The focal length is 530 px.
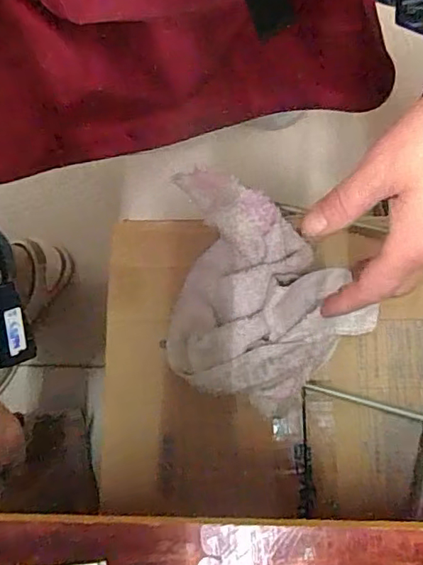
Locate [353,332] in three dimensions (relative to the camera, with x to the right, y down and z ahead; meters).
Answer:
(0.108, 0.038, 0.393)

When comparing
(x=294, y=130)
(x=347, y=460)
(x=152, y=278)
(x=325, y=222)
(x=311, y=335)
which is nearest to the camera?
(x=325, y=222)

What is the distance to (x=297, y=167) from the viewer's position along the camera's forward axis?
735 millimetres

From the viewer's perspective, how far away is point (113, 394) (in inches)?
17.11

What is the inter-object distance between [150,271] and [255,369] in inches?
5.44

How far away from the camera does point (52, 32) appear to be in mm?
401

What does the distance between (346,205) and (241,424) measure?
0.751 feet

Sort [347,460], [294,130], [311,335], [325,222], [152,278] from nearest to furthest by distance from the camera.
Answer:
[325,222] → [311,335] → [347,460] → [152,278] → [294,130]

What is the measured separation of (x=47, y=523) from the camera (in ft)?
0.685

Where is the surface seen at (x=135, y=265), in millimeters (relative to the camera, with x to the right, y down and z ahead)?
(-64, -15, 459)

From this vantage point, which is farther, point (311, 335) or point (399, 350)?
point (399, 350)

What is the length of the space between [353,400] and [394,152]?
0.791 feet

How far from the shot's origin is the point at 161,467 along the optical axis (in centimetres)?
42.0

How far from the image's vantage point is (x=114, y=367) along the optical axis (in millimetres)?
441

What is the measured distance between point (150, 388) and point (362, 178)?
10.17 inches

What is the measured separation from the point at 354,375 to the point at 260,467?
105 millimetres

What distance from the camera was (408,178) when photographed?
233 mm

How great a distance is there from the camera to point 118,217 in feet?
2.467

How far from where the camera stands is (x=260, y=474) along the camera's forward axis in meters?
0.416

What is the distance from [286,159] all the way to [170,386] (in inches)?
16.91

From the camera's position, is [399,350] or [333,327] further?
[399,350]

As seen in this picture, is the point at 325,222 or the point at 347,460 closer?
the point at 325,222

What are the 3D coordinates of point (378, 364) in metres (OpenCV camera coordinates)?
(0.137, 0.067, 0.422)
